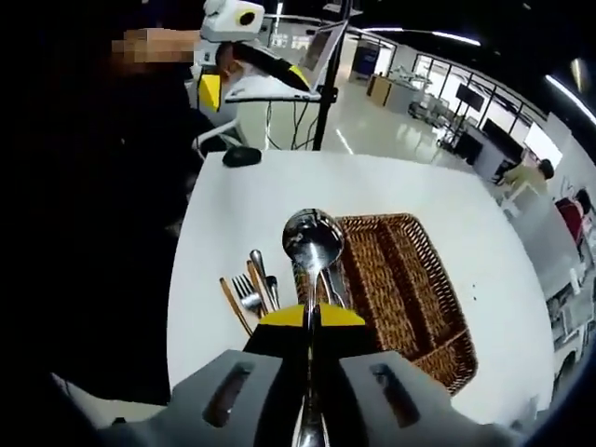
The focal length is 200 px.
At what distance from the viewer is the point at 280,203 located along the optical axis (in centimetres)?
40.4

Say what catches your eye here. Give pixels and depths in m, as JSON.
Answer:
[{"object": "wicker tray", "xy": [410, 289], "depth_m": 0.272}]

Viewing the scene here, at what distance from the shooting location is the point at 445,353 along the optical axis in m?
0.220

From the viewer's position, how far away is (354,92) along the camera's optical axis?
4.647 metres

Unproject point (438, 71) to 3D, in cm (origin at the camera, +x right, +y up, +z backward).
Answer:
(374.7, 423.3, -357.4)

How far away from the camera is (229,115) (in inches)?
31.00

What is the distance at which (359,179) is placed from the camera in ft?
1.666

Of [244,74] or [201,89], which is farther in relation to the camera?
[244,74]

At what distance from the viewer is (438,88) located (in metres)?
3.851

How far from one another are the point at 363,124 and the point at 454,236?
10.586 feet

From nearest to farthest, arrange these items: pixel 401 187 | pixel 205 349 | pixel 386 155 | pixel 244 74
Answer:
pixel 205 349
pixel 244 74
pixel 401 187
pixel 386 155

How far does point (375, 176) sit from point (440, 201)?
23.9 cm

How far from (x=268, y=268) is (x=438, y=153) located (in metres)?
3.925

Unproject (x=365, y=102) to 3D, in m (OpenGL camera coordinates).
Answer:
(1.382, 2.796, -4.112)

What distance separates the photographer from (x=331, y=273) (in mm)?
309

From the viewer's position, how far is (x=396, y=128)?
3.301 m

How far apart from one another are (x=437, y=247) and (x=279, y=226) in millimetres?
365

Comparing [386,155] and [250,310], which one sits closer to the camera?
[250,310]
